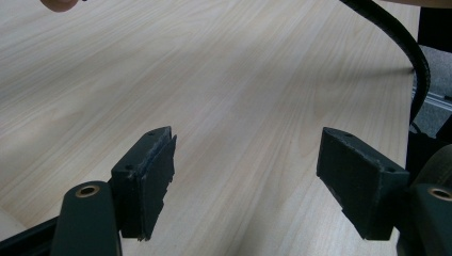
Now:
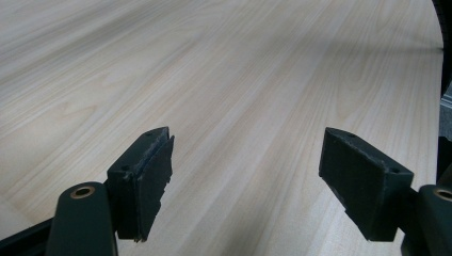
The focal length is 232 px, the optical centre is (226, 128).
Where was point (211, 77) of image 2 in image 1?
[195, 81]
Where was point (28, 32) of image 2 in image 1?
[17, 42]
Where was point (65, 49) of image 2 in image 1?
[54, 58]
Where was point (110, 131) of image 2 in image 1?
[96, 135]
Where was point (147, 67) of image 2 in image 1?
[133, 73]
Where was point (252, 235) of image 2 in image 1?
[230, 228]
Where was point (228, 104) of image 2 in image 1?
[210, 106]
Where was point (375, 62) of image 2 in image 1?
[352, 63]
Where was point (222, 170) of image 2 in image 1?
[203, 168]
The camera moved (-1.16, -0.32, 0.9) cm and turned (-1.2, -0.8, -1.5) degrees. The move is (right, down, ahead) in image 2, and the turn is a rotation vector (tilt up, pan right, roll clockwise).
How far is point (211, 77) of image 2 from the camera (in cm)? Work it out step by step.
In image 1: (195, 81)
Lens distortion: small
With the camera's turn undone = (195, 81) rotated by (1.2, 0.8, 1.5) degrees = (199, 75)
Disparity in x = 199 - 211 = -12 px
Pixels from centre = 199 - 226 = -27 px
Depth = (focal length × move right - pixels from centre × move ahead) / disparity = (232 × (-1.16) - (-27) × 0.9) / (-12) = (-269.12 - (-24.3)) / (-12) = -244.82 / (-12) = 20.4 cm
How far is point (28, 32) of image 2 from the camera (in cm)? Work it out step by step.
In image 1: (17, 42)
Lens distortion: small
With the camera's turn undone = (17, 42) rotated by (1.2, 0.8, 1.5) degrees = (23, 32)
Disparity in x = 23 - 28 = -5 px, too small to triangulate
Estimated depth ≈ 23.3 cm
